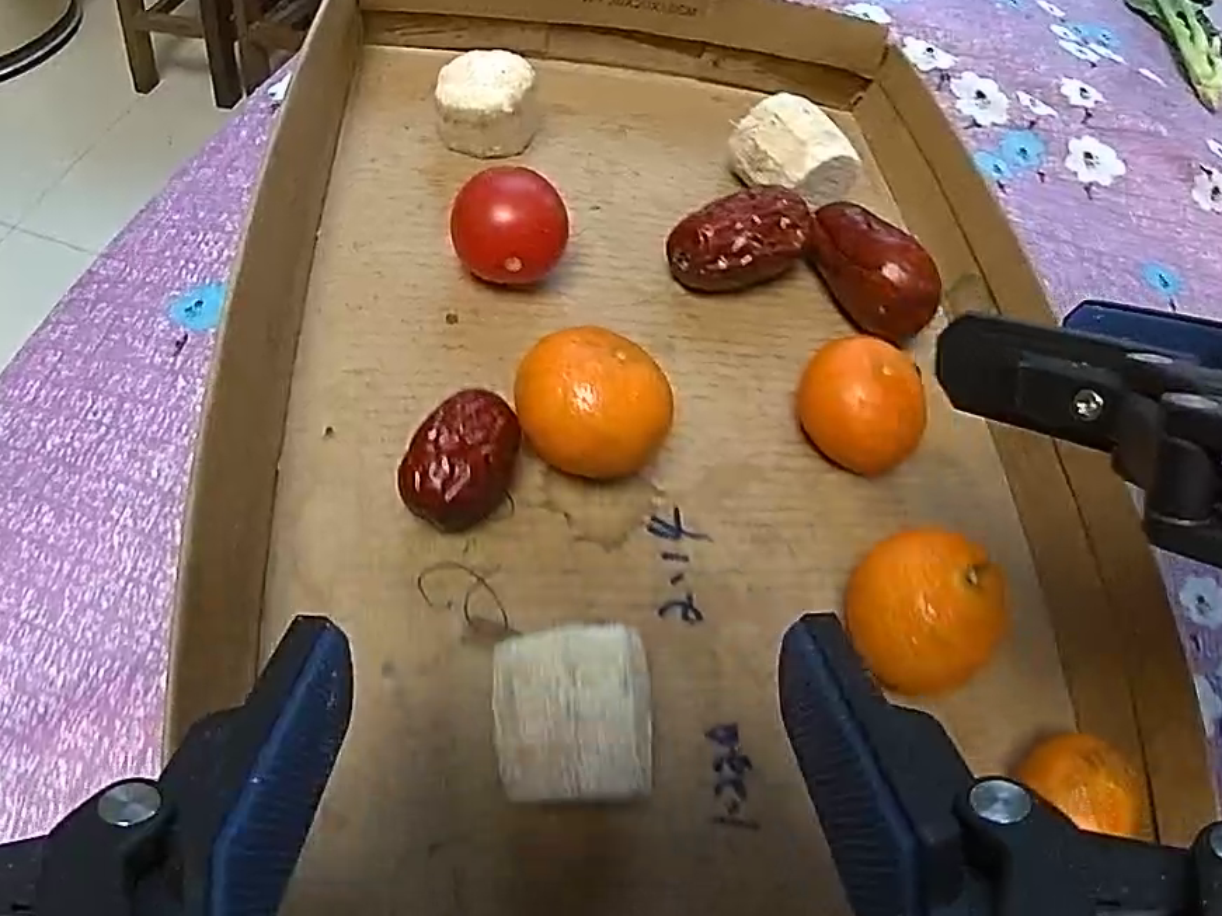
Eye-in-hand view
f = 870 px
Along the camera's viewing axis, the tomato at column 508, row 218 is 206 millimeters out.
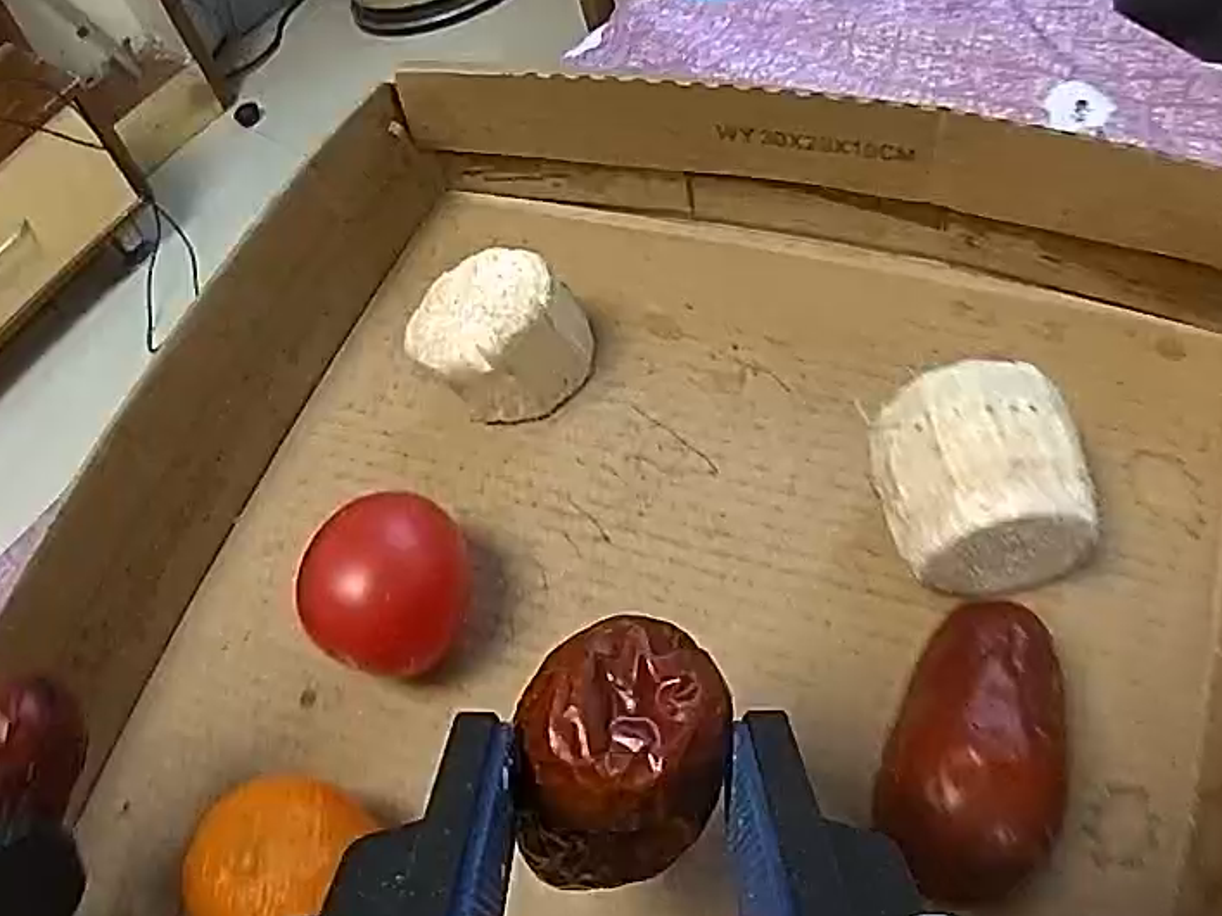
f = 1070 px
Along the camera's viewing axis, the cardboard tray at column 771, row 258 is 229 millimeters out.
